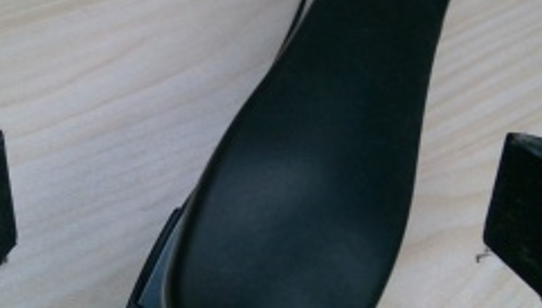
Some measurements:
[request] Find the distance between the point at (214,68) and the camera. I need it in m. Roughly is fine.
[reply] 0.20 metres
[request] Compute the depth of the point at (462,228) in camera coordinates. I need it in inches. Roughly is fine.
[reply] 8 inches
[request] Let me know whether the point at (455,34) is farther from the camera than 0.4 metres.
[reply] No
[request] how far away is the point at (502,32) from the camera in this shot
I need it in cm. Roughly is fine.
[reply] 26 centimetres
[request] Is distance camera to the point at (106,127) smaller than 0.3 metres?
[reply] Yes
